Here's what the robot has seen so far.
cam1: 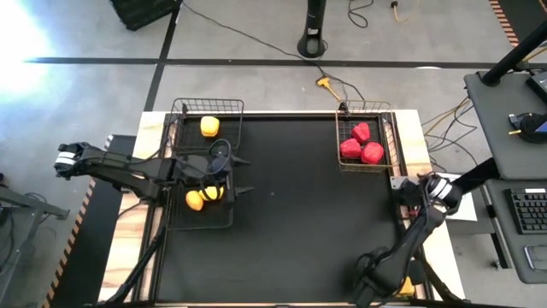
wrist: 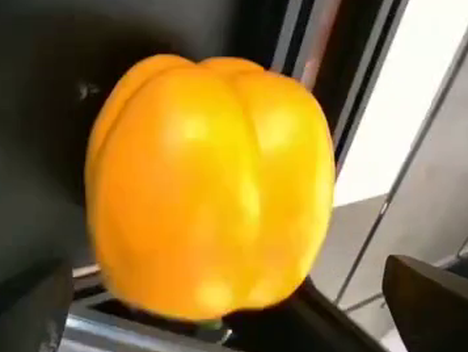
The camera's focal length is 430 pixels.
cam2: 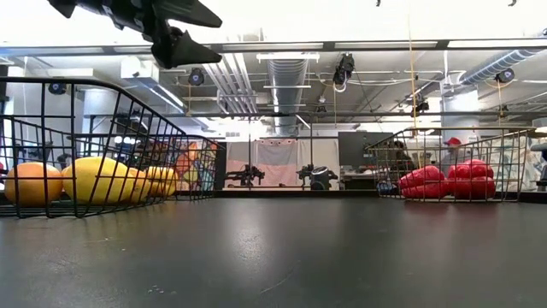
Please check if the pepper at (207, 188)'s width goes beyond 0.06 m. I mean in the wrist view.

Yes

